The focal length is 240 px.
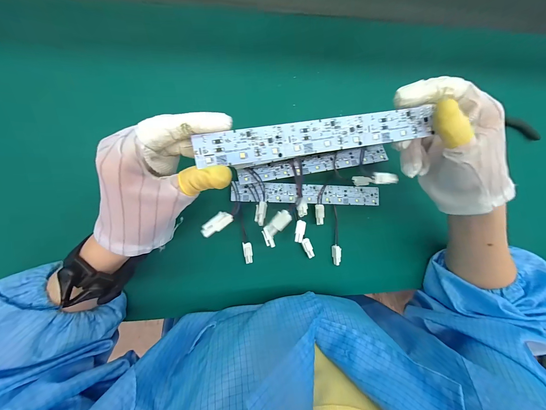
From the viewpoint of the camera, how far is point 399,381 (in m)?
0.185

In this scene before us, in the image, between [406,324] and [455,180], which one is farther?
[406,324]

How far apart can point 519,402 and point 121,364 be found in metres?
0.369

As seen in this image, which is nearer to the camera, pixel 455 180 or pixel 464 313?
pixel 455 180

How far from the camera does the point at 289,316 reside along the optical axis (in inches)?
9.49

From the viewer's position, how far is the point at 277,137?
17.3cm

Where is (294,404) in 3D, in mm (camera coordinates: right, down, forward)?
(13, 124, 148)

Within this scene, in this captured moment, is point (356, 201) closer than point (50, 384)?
No

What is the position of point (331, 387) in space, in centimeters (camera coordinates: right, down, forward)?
(4.9, 15.2, 19.8)

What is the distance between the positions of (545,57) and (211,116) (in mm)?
710

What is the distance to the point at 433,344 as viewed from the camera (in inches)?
10.84

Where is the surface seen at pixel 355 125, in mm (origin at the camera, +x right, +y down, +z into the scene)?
(63, -61, 182)

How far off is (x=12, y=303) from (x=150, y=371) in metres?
0.129

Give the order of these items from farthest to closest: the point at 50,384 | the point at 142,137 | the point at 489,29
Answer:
the point at 489,29
the point at 50,384
the point at 142,137

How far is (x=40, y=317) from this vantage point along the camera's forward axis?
20.5cm

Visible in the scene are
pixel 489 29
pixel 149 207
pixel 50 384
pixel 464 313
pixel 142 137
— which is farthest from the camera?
pixel 489 29

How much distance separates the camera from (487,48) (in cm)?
56.8

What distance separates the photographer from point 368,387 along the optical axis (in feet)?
0.602

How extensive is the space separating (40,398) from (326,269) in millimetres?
301

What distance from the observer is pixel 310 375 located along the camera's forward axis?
0.163 meters

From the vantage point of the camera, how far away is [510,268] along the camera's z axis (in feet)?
0.938

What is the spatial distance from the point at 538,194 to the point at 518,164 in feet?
0.280

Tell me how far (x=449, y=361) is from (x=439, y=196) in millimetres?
174
